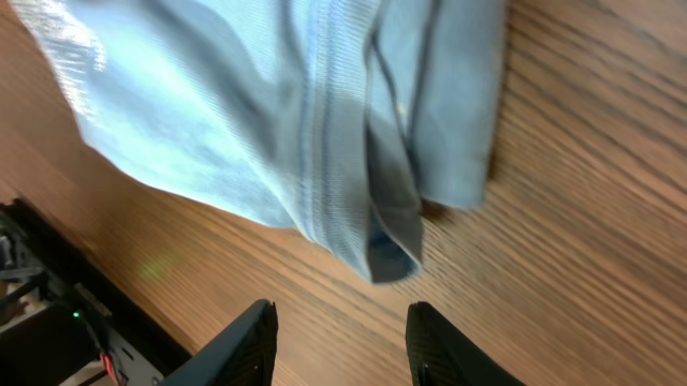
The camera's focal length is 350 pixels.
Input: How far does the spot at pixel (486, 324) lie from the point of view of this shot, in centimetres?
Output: 17.3
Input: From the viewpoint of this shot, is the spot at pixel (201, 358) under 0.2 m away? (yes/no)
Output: yes
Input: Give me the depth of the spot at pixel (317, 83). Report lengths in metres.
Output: 0.122
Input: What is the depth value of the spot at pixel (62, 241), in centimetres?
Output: 34.9
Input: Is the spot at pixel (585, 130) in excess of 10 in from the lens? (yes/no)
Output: no
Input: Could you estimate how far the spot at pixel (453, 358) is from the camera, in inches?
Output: 2.4
